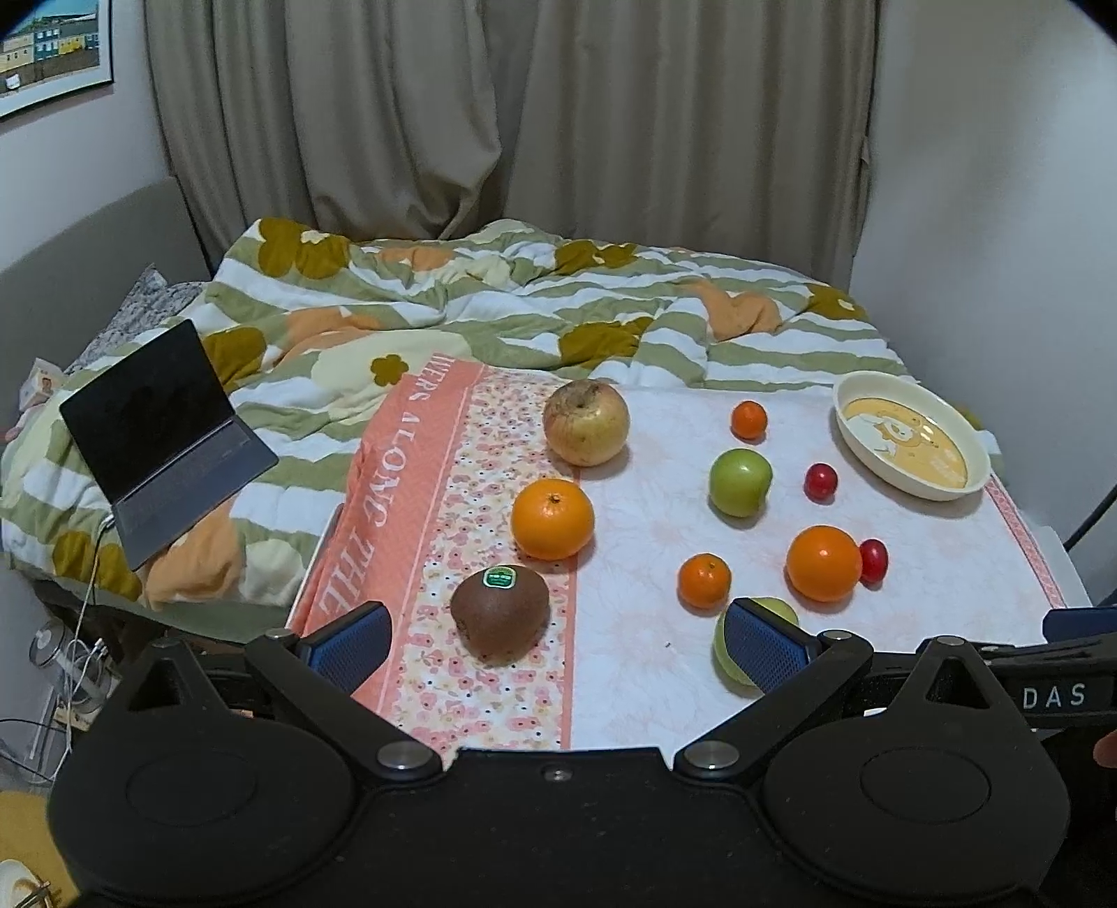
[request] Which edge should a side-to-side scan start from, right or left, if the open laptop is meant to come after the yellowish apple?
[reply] Right.
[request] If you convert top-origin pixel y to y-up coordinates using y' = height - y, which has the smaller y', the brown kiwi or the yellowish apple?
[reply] The brown kiwi.
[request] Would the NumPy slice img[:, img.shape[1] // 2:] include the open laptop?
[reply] No.
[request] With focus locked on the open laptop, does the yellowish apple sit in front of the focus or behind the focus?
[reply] In front of the focus.
